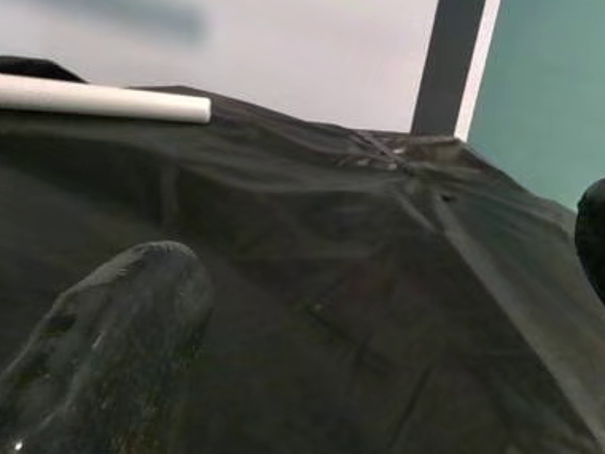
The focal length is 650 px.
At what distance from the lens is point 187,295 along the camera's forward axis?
0.303ft

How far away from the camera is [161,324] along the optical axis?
84mm

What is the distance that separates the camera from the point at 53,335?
7.3 cm

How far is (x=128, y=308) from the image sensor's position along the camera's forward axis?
0.260ft

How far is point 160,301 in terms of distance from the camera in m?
0.085

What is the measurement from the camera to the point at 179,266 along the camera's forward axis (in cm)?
9.3
